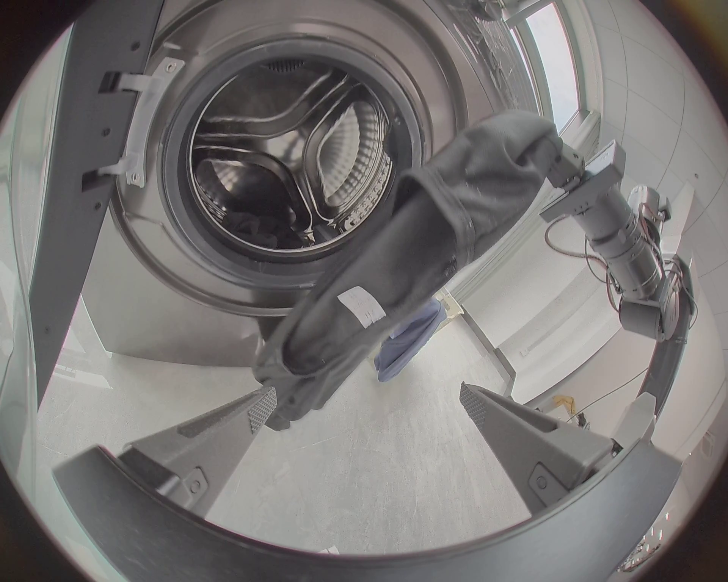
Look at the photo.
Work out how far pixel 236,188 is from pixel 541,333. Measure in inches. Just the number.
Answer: 114.6
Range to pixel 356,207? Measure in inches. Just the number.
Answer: 21.9
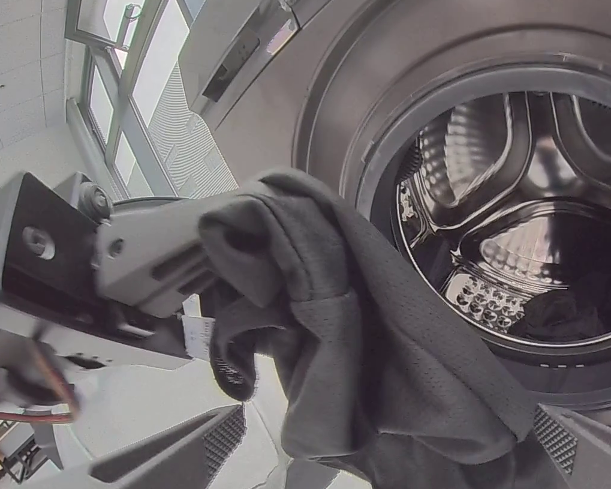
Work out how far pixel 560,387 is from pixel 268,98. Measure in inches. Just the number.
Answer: 16.0
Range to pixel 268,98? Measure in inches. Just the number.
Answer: 11.3
